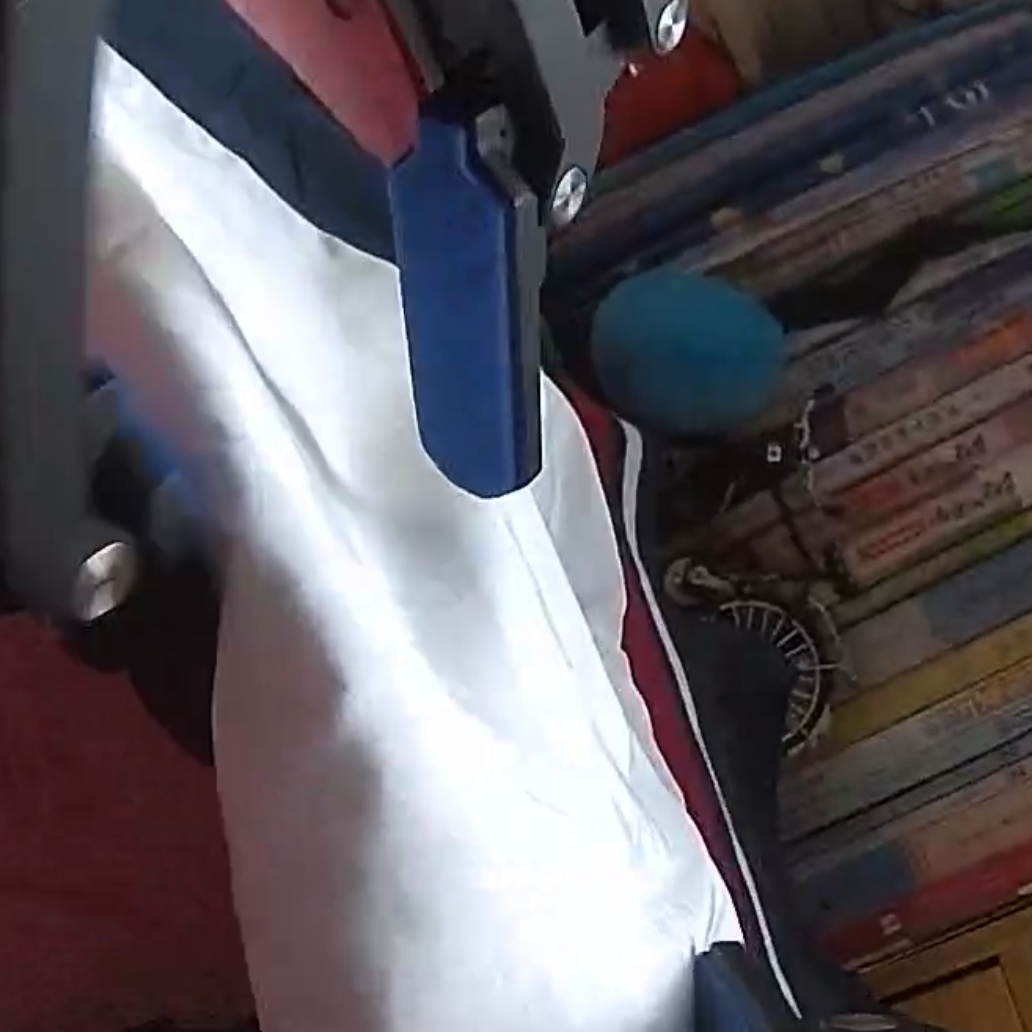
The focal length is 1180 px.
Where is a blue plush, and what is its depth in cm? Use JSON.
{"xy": [688, 358], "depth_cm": 44.1}
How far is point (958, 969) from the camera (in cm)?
41.8
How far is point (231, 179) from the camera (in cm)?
23.0
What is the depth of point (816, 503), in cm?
47.9
